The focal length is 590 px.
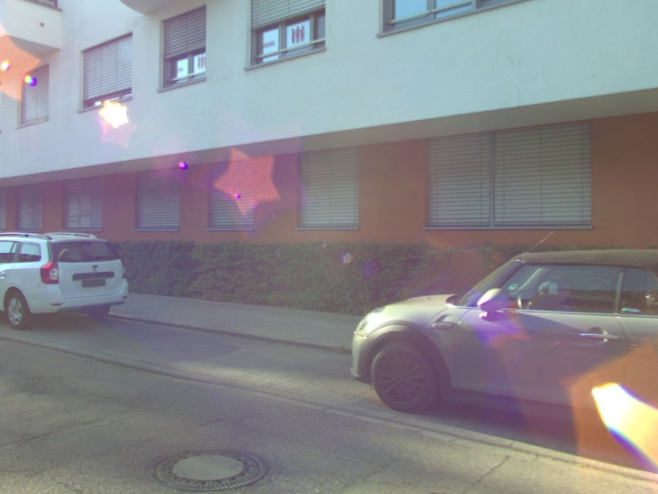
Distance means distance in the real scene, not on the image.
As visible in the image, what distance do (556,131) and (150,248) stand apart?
9.29 metres

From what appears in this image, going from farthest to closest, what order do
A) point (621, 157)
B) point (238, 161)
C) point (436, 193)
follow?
point (238, 161)
point (436, 193)
point (621, 157)

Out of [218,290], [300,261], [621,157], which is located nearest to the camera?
[621,157]

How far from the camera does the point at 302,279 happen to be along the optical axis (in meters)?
12.2

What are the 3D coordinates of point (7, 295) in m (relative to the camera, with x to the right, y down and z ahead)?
(-5.27, 0.78, 9.44)

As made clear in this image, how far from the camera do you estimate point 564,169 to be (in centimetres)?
929

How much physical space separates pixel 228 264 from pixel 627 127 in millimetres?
7776

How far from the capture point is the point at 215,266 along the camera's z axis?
42.4 feet

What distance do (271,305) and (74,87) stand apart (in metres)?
8.64

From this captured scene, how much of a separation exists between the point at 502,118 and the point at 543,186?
1261 mm

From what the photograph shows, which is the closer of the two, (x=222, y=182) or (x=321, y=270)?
(x=321, y=270)

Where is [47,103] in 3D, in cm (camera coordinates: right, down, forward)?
(-780, -385, 1582)

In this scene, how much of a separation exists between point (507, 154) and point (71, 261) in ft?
23.6

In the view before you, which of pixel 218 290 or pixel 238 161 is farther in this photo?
pixel 238 161

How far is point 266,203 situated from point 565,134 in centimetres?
616

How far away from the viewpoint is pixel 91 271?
9.43 m

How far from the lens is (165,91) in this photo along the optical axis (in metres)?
12.5

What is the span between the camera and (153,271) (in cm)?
1520

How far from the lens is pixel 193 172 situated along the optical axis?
14290 mm

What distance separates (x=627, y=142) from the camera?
341 inches

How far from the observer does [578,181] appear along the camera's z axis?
361 inches

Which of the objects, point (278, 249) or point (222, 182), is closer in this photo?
point (278, 249)

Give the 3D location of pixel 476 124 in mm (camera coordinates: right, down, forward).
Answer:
(2468, -2008, 10082)
